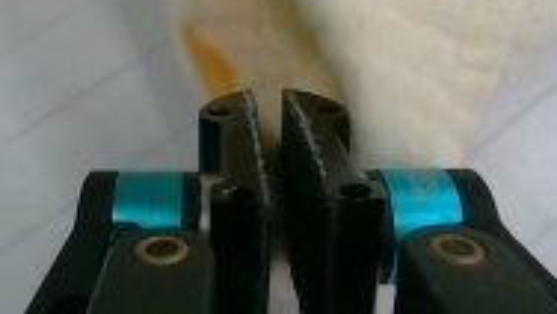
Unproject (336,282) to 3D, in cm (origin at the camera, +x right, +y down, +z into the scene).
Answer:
(0.7, 1.5, 8.0)

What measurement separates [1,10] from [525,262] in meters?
0.114

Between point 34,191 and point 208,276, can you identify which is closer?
point 208,276

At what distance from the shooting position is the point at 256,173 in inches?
3.23

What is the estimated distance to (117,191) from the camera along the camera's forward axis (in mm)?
83

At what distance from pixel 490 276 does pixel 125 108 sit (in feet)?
0.270

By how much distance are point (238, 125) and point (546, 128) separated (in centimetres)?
7.5

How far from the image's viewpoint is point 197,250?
0.069 metres

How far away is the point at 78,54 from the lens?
5.21 inches

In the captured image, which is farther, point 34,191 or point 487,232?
point 34,191

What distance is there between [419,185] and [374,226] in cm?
1.1

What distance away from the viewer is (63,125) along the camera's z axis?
4.94 inches

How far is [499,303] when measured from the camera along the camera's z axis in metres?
0.065

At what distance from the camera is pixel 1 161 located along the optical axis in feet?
0.398

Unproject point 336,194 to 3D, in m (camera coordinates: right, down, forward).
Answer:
(0.007, 0.004, 0.079)

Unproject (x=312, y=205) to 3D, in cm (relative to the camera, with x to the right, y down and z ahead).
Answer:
(0.4, 0.6, 8.5)

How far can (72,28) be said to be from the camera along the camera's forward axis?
13.5cm

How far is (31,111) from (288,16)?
0.185 ft

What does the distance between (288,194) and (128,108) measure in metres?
0.047

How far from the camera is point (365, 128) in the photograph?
0.364ft

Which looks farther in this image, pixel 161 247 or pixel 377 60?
pixel 377 60
